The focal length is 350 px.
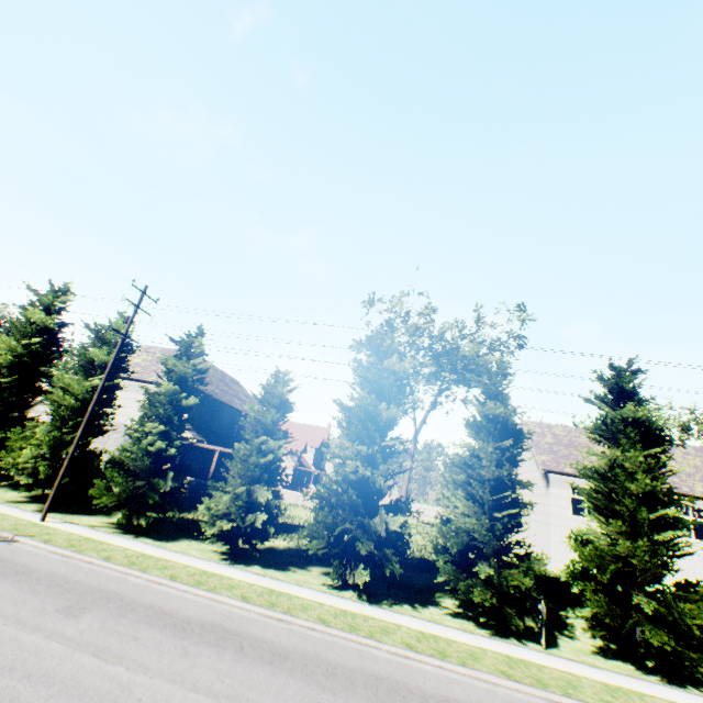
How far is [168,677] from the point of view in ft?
22.8

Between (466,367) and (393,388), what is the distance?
21.1 metres

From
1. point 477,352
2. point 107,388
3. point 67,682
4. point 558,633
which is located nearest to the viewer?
point 67,682

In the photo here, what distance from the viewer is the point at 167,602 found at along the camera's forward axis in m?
10.2

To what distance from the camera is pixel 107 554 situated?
12.9 meters

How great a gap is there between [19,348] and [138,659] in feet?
70.2

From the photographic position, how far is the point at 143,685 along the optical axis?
656 centimetres

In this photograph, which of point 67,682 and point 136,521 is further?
point 136,521

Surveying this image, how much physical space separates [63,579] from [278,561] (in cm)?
884

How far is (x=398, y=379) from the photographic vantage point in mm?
18094

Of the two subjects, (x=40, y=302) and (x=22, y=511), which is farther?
(x=40, y=302)

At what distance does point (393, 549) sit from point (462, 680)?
5.49 m

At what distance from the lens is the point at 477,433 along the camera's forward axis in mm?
16016

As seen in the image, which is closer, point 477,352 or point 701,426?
point 477,352

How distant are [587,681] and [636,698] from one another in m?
1.20

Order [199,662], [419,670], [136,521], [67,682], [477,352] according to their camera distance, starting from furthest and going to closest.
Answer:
[477,352] > [136,521] > [419,670] > [199,662] > [67,682]

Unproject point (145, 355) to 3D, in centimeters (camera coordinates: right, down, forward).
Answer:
(-1902, 36, 3247)

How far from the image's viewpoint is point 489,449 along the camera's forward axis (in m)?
15.4

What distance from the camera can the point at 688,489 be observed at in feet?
74.0

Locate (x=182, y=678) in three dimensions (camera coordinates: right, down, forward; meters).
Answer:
(-3.36, 6.51, 7.00)

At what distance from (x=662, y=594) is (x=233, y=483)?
17.2 meters

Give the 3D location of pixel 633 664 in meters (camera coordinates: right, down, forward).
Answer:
(10.33, 11.45, 12.88)

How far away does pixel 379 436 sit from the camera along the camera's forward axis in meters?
16.6
